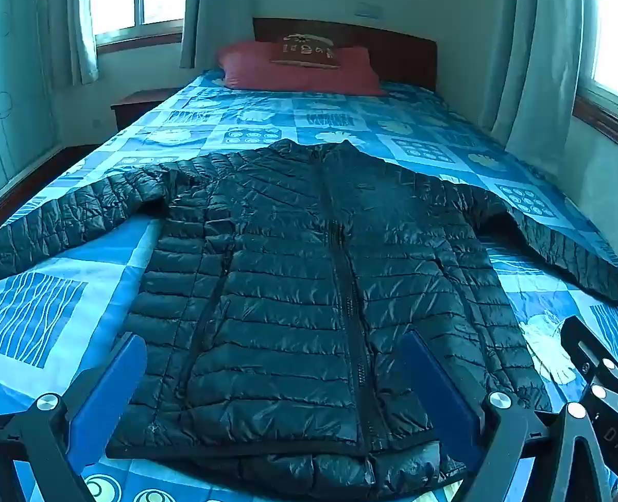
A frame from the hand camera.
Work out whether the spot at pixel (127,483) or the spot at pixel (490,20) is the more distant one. I'd go with the spot at pixel (490,20).
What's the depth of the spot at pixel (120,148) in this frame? The camera is 723 mm from the spot at pixel (120,148).
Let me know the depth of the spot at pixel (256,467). Close to 197 mm.
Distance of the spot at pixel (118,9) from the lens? I'd say 1451 mm.
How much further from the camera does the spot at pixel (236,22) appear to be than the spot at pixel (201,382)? About 1231 mm.
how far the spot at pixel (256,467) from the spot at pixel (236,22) Just about 2028 mm.
